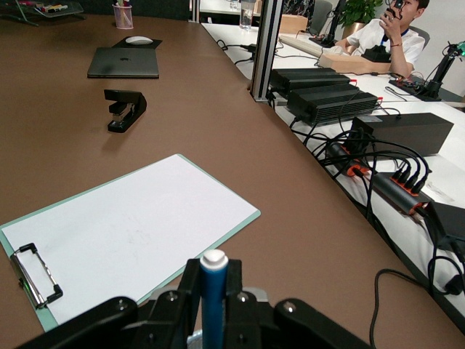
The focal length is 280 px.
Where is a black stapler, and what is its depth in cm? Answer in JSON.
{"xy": [129, 105], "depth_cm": 63.9}
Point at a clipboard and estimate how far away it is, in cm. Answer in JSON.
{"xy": [123, 236], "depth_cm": 39.0}
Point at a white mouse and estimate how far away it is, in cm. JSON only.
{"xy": [133, 40], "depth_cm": 117.4}
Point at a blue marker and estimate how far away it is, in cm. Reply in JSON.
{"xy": [213, 261], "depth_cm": 14.5}
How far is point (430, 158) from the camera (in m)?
0.69
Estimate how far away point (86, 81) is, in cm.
82.0
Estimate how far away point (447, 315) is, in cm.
35.2
